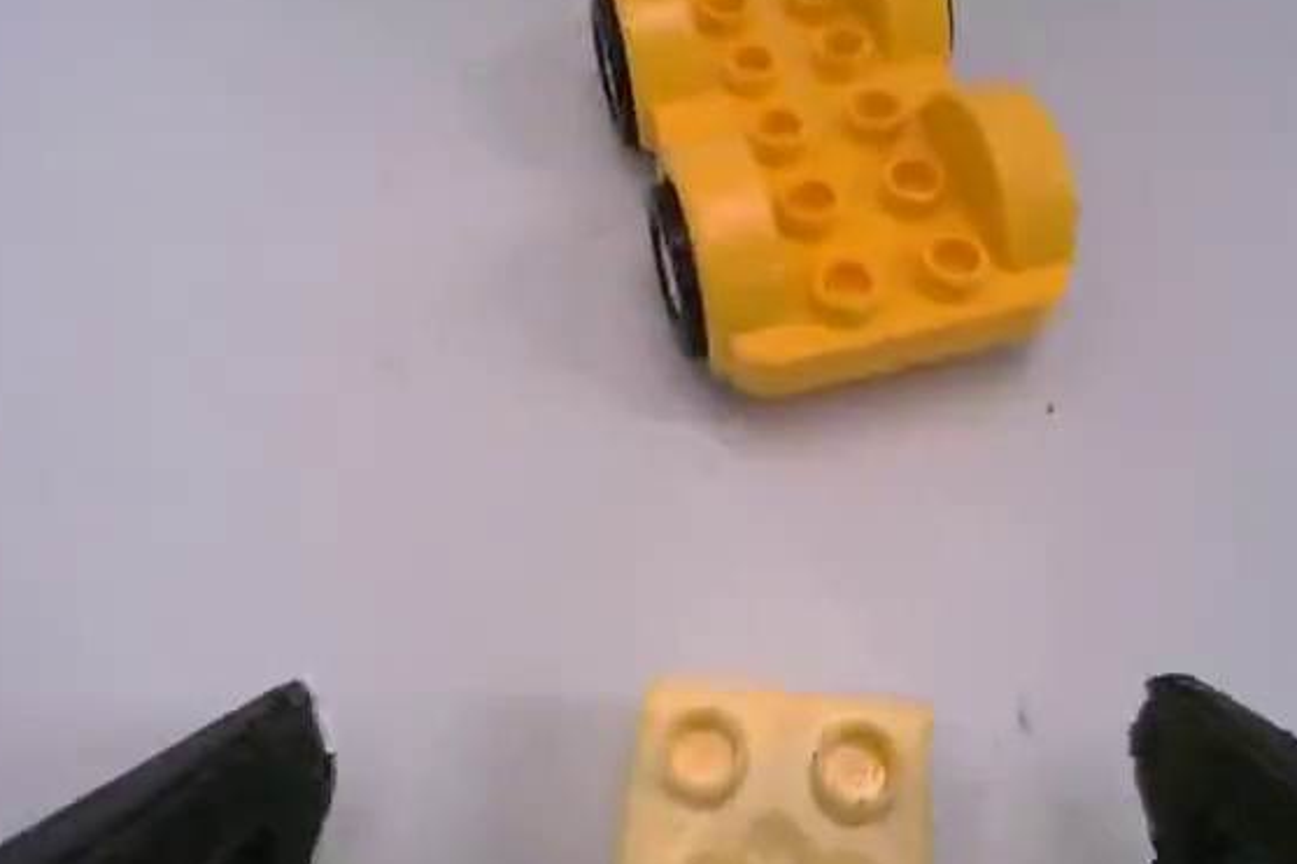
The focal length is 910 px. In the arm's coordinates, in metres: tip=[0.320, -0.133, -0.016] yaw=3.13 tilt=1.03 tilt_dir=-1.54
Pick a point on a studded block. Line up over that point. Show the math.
Studded block: at (769, 839)
Spot straight below the gripper: (735, 734)
Gap right in the picture ≈ 0.004 m
Gap up in the picture ≈ -0.010 m
Picture right, in the arm's axes = (cos(yaw), sin(yaw)) = (cos(3.13), sin(3.13)) = (-1.000, 0.012)
Picture up, in the arm's axes = (-sin(yaw), cos(yaw)) = (-0.012, -1.000)
Move = gap right · picture right + gap up · picture up = 0.004 · (-1.000, 0.012) + (-0.010) · (-0.012, -1.000) = (-0.004, 0.010) m
Goal = tip + move = (0.320, -0.133) + (-0.004, 0.010) = (0.316, -0.123) m
Distance to move = √((-0.004)² + 0.010²) = 0.011 m
Lined up before moving (within 0.02 m)? 0.011 < 0.02, so yes
